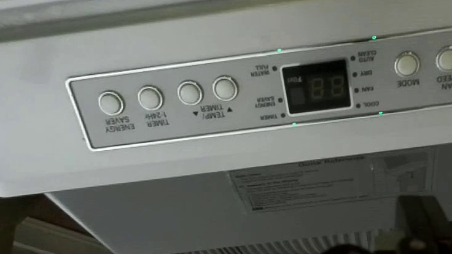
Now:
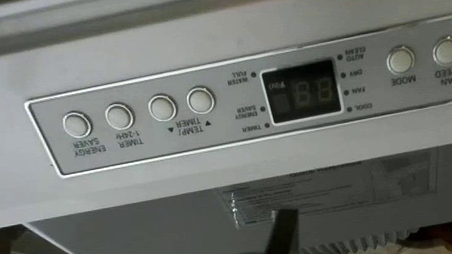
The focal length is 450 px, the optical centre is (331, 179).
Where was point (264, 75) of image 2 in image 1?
[284, 70]
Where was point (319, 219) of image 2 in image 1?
[321, 210]
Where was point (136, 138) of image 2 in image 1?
[163, 119]
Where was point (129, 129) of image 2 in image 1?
[157, 110]
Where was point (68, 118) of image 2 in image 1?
[103, 97]
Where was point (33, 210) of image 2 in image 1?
[60, 180]
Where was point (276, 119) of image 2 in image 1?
[291, 110]
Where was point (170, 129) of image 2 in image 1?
[195, 113]
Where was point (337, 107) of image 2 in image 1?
[347, 103]
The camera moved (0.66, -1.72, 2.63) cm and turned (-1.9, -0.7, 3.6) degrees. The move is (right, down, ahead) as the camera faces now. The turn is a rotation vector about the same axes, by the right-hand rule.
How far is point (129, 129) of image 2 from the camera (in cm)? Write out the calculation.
Same point in image 1: (157, 110)
Lens distortion: small
Without the rotation = (157, 110) rotated by (1.9, 0.7, -3.6) degrees = (158, 106)
Parallax in x = 158 - 129 = 29 px
Pixels from centre = 158 - 331 = -173 px
Depth = (focal length * move right - pixels from centre * move ahead) / parallax = (450 * 0.66 - (-173) * 2.63) / 29 = (297 - (-454.99)) / 29 = 751.99 / 29 = 25.9 cm
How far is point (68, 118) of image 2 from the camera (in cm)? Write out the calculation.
Same point in image 1: (103, 97)
Lens distortion: small
Without the rotation = (103, 97) rotated by (1.9, 0.7, -3.6) degrees = (103, 96)
Parallax in x = 103 - 68 = 35 px
Pixels from centre = 103 - 331 = -228 px
Depth = (focal length * move right - pixels from centre * move ahead) / parallax = (450 * 0.66 - (-228) * 2.63) / 35 = (297 - (-599.64)) / 35 = 896.64 / 35 = 25.6 cm
